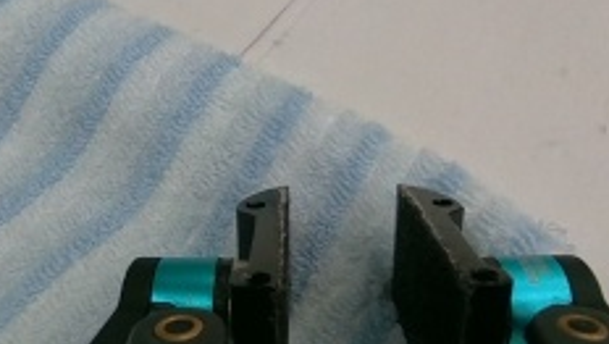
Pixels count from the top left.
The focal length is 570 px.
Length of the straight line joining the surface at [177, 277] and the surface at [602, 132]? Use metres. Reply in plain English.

The direct distance between the surface at [177, 277] and the surface at [602, 132] works out to 0.105 meters.

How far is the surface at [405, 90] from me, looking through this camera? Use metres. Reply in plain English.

Measured from the camera, the surface at [405, 90] is 0.141 meters away.

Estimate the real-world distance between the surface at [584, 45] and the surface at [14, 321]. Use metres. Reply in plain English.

The surface at [14, 321] lies at a distance from the surface at [584, 45] of about 0.145 meters.

